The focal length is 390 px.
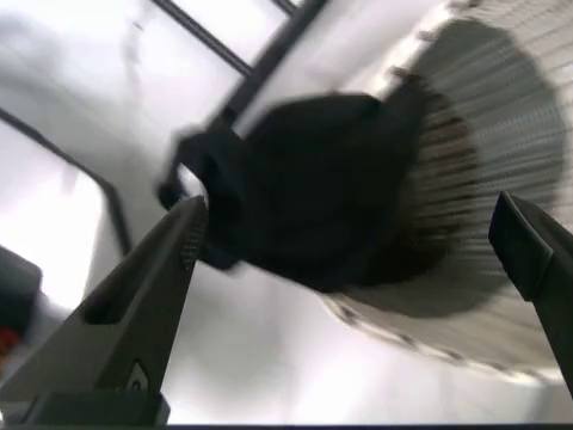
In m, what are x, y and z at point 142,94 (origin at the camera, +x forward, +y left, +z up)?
(0.590, 0.211, 0.177)

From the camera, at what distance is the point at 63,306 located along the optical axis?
560 mm

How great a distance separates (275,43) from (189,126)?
193 mm

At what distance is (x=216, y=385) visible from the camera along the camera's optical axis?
614 mm

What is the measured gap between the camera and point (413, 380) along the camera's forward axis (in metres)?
0.711

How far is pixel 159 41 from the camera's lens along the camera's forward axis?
59.7 cm

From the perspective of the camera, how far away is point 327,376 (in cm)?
66.4

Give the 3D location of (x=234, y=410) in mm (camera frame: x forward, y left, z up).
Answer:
(620, 81, -310)

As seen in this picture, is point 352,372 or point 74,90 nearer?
point 74,90

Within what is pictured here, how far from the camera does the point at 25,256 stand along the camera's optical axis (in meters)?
0.551

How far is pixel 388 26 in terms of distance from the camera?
2.315 ft

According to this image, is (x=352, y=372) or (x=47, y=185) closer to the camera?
(x=47, y=185)

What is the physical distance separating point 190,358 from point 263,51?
500mm

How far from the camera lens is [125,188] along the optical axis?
1.915 feet

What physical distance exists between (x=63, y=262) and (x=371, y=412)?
1.842ft

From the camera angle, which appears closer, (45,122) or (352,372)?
(45,122)

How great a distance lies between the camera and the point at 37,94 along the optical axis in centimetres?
55.6

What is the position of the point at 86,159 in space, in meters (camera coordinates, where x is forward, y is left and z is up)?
(0.571, 0.281, 0.078)

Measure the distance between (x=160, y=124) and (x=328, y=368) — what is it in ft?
1.586

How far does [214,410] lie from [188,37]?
579mm

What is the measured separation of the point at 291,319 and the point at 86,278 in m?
0.312
